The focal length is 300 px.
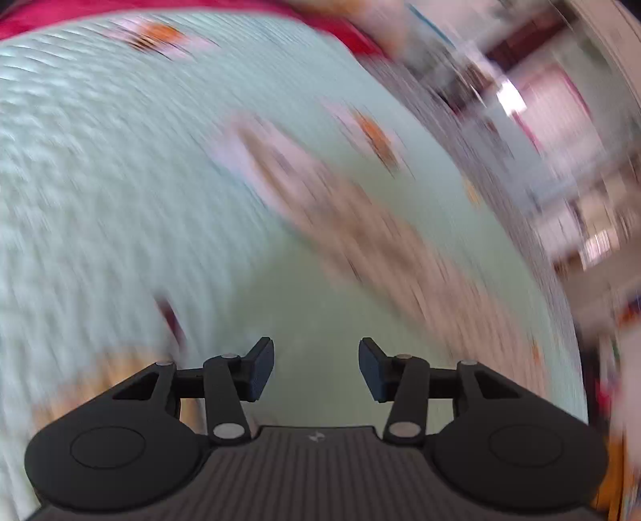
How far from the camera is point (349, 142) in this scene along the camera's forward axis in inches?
16.05

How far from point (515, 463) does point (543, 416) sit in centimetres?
2.0

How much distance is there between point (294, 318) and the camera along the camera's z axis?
21.4cm

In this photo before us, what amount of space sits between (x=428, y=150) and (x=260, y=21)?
51.0cm

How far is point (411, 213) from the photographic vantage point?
1.377ft

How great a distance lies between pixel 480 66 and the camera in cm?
158.5

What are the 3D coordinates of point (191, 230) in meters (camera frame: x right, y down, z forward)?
(-0.085, -0.028, 0.194)

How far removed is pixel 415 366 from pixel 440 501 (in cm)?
5.5

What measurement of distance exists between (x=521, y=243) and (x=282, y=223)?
1.16 m

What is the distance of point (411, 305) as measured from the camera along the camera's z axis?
1.015 feet

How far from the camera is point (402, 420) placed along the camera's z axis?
63mm

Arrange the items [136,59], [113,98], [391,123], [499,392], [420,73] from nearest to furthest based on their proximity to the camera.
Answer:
1. [499,392]
2. [113,98]
3. [136,59]
4. [391,123]
5. [420,73]

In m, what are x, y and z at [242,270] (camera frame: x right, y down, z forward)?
(-0.051, 0.000, 0.205)

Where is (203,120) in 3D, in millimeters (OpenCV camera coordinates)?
(-107, -145, 248)

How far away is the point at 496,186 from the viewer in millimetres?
1163

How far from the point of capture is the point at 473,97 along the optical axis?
5.806ft

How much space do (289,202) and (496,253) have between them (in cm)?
62.3

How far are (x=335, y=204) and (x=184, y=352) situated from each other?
0.705 ft

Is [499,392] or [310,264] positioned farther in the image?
[310,264]

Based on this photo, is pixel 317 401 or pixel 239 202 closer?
pixel 317 401

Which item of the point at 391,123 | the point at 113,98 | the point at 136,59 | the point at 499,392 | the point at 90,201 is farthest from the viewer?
the point at 391,123

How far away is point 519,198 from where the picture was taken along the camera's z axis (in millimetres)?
1966

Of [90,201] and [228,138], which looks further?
[228,138]
